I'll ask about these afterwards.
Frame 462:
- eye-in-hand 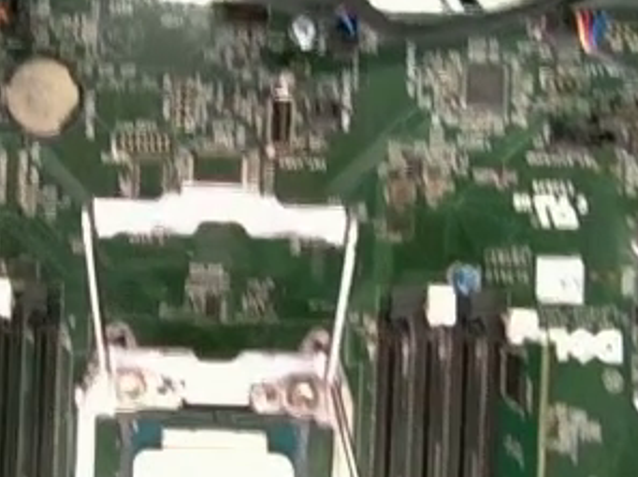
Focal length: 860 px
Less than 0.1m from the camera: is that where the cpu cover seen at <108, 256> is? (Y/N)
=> N
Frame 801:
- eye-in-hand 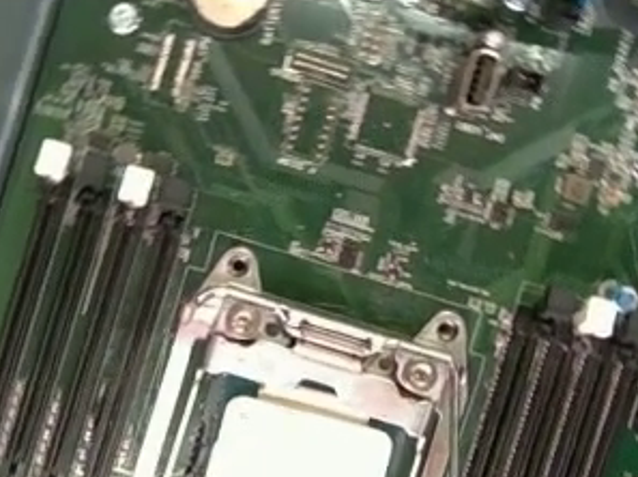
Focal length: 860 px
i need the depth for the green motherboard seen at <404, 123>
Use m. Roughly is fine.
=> 0.22m
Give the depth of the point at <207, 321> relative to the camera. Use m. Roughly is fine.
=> 0.21m
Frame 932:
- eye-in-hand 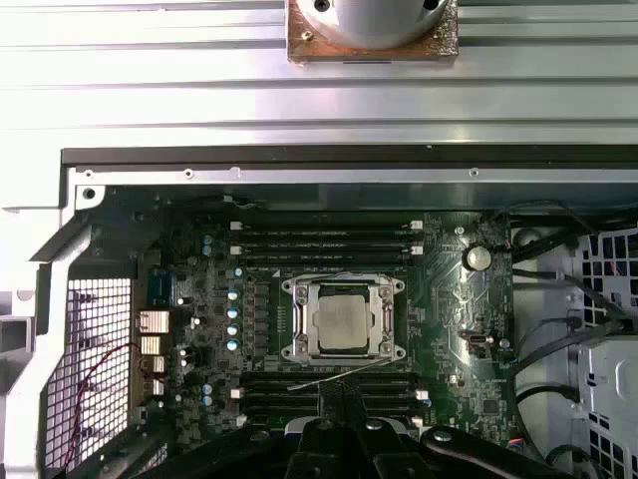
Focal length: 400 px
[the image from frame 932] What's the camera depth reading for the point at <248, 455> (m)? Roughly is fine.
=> 0.10m
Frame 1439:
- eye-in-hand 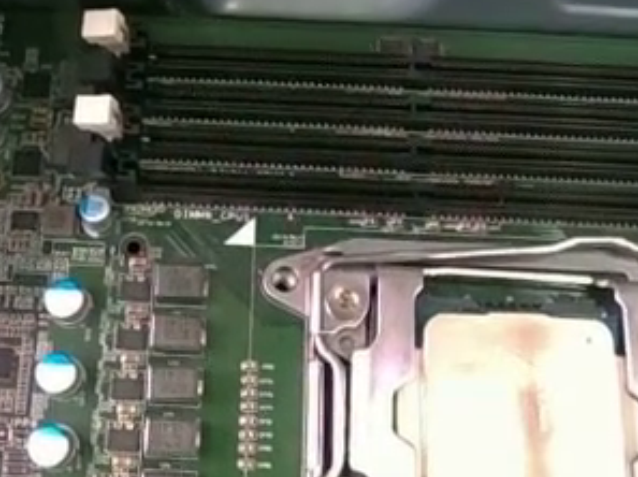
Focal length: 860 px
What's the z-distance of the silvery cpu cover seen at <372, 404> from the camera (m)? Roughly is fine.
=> 0.17m
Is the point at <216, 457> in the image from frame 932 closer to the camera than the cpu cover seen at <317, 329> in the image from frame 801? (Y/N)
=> Y
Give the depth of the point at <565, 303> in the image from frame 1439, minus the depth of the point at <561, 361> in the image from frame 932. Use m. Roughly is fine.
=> -0.06m
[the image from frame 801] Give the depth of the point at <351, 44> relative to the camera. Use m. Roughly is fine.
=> 0.22m
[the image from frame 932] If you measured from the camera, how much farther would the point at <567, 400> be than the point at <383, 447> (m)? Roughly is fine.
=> 0.14m
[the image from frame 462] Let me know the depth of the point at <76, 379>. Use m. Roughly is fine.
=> 0.23m
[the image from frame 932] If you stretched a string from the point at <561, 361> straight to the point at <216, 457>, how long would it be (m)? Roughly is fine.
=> 0.23m
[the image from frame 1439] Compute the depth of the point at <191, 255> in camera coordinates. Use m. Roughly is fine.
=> 0.18m
